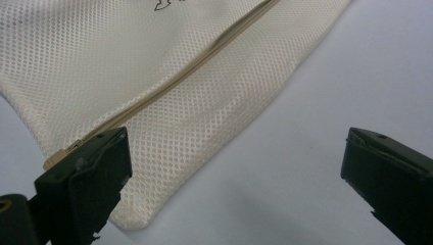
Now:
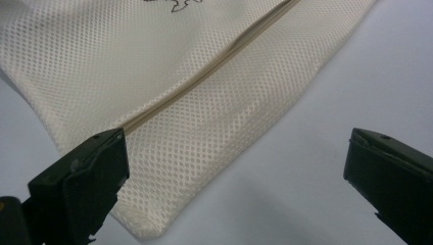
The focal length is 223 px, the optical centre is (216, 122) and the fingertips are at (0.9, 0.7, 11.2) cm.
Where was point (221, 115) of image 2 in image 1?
[203, 111]
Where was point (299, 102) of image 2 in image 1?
[279, 98]
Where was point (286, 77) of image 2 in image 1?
[265, 74]
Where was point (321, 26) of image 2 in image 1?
[298, 25]
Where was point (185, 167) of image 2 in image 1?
[169, 161]
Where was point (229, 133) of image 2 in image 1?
[211, 128]
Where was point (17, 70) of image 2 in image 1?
out of view
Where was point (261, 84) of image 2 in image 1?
[242, 80]
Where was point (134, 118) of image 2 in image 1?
[118, 115]
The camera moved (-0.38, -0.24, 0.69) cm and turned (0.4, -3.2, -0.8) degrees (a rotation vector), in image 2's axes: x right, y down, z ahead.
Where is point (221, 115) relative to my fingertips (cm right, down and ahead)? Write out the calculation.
Match in image 1: (203, 111)
Lens distortion: small
Without the rotation = (203, 111) rotated by (-0.4, 3.2, 0.8) degrees = (216, 112)
Shift in x = 216 - 221 = -5 px, too small to triangulate
Depth by eye ≈ 16.7 cm
Right of the camera = (x - centre x) × depth / focal length = (221 - 216) × 16.7 / 223 = 0.4 cm
Down from the camera = (y - centre y) × depth / focal length = (115 - 122) × 16.7 / 223 = -0.5 cm
From the fingertips = (right, down, depth) - fingertips = (0.4, -0.5, 16.7) - (0.9, 0.7, 11.2) = (-0.5, -1.2, 5.5) cm
Would closing now pinch that exact spot? no
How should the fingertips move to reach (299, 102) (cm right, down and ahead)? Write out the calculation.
Match in image 1: (279, 98)
Lens distortion: small
Without the rotation = (279, 98) rotated by (-0.4, 3.2, 0.8) degrees = (293, 100)
Shift in x = 293 - 299 = -6 px, too small to triangulate
Depth by eye ≈ 18.3 cm
Right of the camera = (x - centre x) × depth / focal length = (299 - 216) × 18.3 / 223 = 6.8 cm
Down from the camera = (y - centre y) × depth / focal length = (102 - 122) × 18.3 / 223 = -1.6 cm
From the fingertips = (right, down, depth) - fingertips = (6.8, -1.6, 18.3) - (0.9, 0.7, 11.2) = (5.9, -2.3, 7.1) cm
Would closing now pinch that exact spot? no
